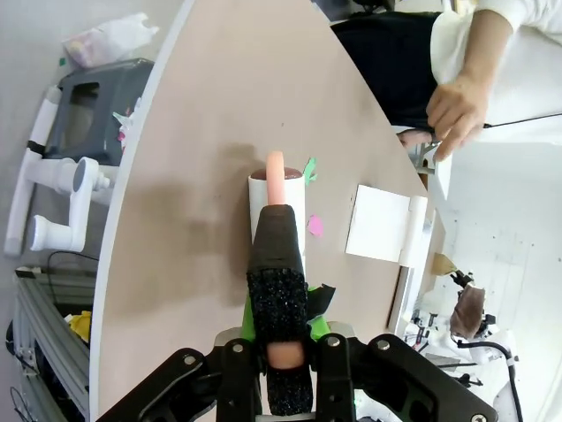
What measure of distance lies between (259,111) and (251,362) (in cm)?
20.7

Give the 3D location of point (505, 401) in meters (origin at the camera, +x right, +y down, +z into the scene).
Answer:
(0.845, 0.704, 0.834)

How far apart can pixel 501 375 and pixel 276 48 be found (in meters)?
4.214

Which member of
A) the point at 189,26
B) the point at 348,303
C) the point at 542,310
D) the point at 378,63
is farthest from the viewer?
the point at 542,310

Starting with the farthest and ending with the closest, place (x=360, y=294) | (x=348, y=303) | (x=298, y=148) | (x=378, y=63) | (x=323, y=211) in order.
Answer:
(x=378, y=63) → (x=360, y=294) → (x=348, y=303) → (x=323, y=211) → (x=298, y=148)

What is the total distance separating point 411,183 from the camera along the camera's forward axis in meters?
0.775

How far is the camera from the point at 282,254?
0.371 ft

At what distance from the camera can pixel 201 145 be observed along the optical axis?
0.214 meters

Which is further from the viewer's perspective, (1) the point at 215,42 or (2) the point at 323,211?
(2) the point at 323,211

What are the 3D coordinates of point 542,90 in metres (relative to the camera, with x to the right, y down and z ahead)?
(0.552, -0.267, 0.483)

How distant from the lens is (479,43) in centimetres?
42.0

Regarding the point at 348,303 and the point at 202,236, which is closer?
the point at 202,236

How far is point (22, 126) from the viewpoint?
712 millimetres

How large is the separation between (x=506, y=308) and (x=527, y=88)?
382.4cm

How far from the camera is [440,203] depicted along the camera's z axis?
394.9 centimetres

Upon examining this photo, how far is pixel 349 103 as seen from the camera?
0.397 metres

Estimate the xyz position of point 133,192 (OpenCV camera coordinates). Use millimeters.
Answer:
(-87, -12, 175)

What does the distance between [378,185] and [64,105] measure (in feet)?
2.916

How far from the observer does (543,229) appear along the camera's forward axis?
10.211 feet

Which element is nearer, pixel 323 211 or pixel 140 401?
pixel 140 401

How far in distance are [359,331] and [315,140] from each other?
423 mm

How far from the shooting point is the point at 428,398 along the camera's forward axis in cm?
7.5

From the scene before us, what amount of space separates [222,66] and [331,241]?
27.2 cm
